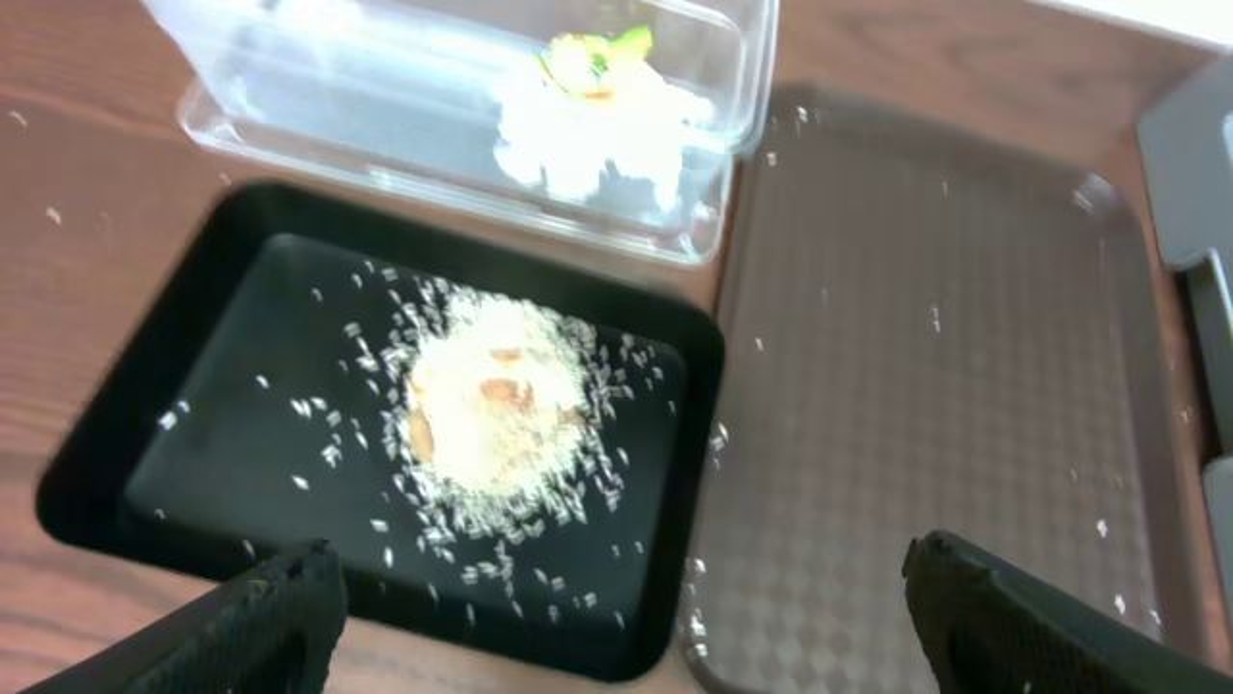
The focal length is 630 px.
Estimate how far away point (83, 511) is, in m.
0.27
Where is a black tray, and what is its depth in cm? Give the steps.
Pixel: (178, 498)
Opposite edges: (124, 351), (693, 498)
Apparent size = √((693 - 124)² + (498 - 351)²) = 588 px
Actual size ≈ 27.1 cm
Depth = focal length · actual size / apparent size = 630 · 27.1 / 588 = 29.0 cm
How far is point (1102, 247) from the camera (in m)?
0.45
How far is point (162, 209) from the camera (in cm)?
34.7
